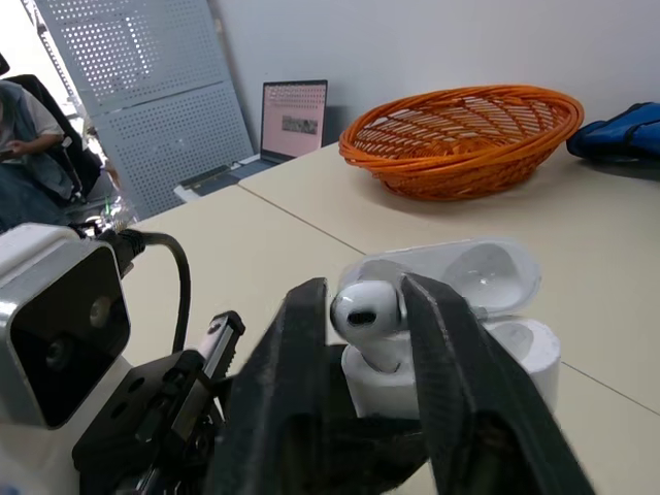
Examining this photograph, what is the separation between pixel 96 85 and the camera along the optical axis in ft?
4.121

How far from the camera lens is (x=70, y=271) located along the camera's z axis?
4.26 inches

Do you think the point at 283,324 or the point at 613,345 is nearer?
the point at 283,324

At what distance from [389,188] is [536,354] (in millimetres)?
452

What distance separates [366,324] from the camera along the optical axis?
95 millimetres

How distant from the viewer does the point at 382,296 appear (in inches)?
3.77

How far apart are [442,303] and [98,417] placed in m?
0.111

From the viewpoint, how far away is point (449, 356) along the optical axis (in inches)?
2.61

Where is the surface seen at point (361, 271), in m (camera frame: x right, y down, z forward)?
(0.008, 0.006, 0.110)

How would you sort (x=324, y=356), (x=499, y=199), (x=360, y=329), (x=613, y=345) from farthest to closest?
(x=499, y=199) → (x=613, y=345) → (x=360, y=329) → (x=324, y=356)

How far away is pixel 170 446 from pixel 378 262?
83mm

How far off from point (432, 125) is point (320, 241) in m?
0.304

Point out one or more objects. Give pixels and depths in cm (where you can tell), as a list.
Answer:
- person (24, 133)
- white earbud (365, 312): 9.5 cm
- open case (522, 351)

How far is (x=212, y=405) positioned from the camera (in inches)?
5.67

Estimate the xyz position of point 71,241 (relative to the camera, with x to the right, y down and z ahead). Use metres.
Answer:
(-0.079, -0.002, 0.119)

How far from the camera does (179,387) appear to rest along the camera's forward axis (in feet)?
0.430

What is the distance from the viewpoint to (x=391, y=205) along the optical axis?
1.624 ft

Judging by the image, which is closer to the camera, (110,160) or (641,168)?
(641,168)
